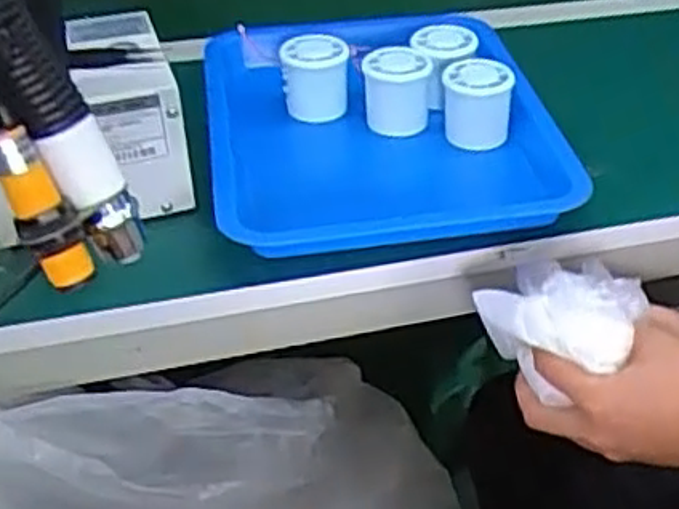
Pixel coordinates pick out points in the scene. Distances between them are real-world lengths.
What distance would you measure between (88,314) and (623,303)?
0.330 meters

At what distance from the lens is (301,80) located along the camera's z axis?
77.9 centimetres

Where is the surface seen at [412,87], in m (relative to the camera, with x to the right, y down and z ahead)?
(0.057, -0.132, 0.743)

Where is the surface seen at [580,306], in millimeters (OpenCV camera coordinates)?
(140, 31, 544)

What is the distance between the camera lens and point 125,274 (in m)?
0.621

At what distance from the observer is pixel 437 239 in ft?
2.126

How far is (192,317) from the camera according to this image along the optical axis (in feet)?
2.088

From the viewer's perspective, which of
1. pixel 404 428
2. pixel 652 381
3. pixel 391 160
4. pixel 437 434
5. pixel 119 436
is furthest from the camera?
pixel 437 434

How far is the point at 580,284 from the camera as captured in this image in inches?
21.55

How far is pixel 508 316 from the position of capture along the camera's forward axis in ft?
1.923

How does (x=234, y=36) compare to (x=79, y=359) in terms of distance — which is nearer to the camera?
(x=79, y=359)

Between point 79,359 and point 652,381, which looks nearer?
point 652,381

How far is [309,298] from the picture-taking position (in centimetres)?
64.1

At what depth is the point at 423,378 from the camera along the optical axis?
4.281 ft

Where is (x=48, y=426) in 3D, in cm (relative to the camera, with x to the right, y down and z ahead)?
(-18.0, 10.7, 62.4)

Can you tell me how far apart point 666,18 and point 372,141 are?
396 millimetres

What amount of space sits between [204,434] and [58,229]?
29.2 centimetres

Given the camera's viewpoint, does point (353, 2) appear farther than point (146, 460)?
Yes

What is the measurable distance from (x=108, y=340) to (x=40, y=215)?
265 mm

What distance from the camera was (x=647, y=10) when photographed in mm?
965

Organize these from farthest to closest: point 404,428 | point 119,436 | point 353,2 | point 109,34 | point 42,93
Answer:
point 353,2, point 404,428, point 109,34, point 119,436, point 42,93

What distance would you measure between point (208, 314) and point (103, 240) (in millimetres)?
236

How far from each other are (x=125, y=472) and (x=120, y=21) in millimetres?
319
